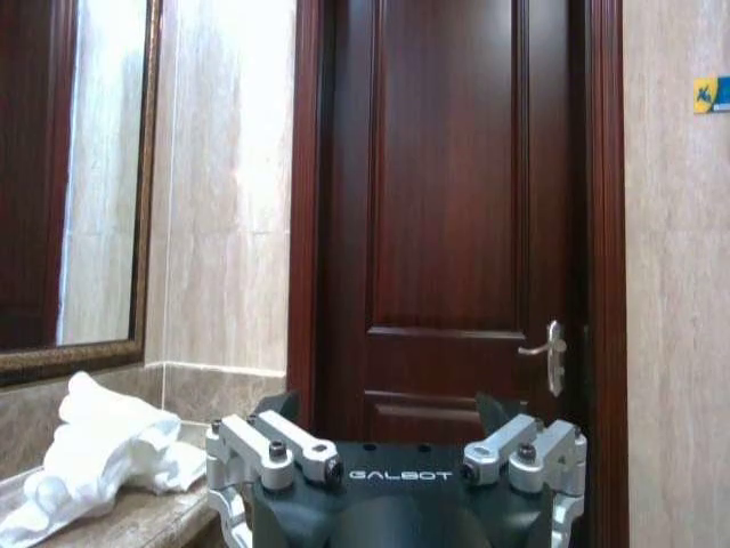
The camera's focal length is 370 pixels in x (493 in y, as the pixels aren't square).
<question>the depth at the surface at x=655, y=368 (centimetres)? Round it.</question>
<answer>Around 81 centimeters.</answer>
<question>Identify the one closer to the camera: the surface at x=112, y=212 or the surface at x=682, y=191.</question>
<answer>The surface at x=682, y=191, by the look of it.</answer>
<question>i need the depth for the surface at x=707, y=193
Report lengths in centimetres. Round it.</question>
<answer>Close to 81 centimeters.</answer>
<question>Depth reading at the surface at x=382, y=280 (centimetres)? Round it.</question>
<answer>That's 103 centimeters.</answer>
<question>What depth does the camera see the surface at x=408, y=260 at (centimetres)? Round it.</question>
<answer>102 centimeters or so.</answer>
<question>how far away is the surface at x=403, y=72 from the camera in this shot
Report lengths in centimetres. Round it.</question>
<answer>The depth is 104 centimeters.</answer>
